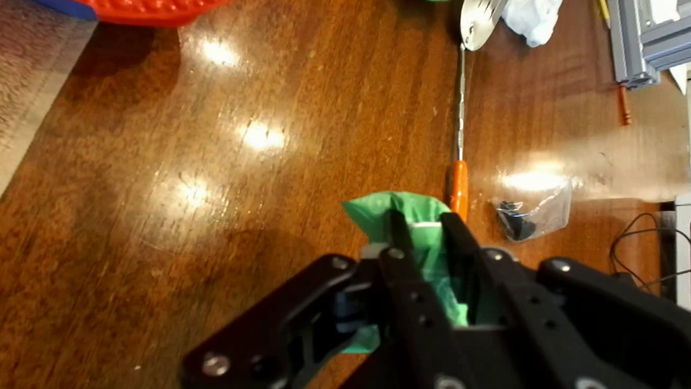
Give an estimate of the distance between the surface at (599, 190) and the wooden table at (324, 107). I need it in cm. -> 45.6 cm.
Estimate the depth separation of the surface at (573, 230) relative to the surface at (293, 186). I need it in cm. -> 23.5 cm.
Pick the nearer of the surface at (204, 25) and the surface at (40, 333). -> The surface at (40, 333).
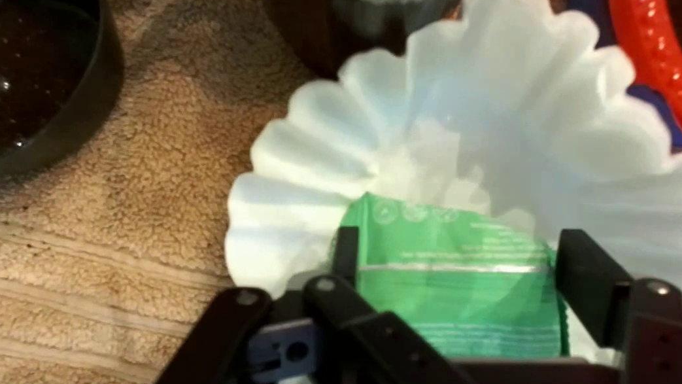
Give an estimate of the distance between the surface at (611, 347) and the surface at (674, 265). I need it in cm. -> 4.9 cm.
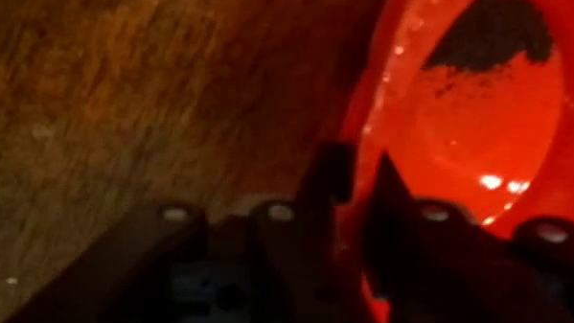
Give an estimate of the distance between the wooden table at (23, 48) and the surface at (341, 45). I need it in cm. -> 8.4 cm.
